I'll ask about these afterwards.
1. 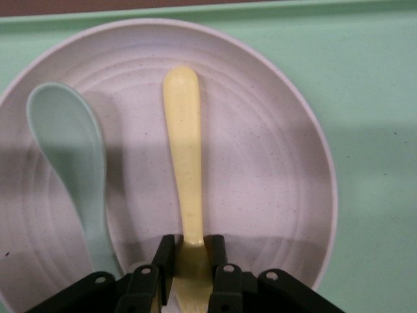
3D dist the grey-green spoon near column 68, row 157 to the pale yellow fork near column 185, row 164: 2.6 inches
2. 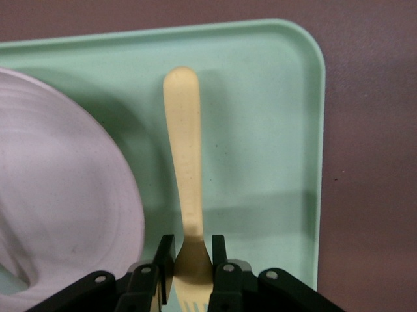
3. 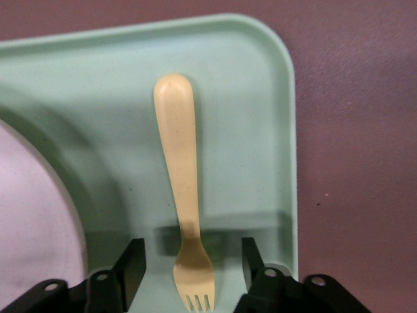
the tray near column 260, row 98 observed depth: 5.6 inches
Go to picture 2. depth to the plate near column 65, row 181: 7.3 inches
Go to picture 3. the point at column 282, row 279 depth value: 4.3 inches
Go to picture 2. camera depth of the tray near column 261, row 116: 6.8 inches
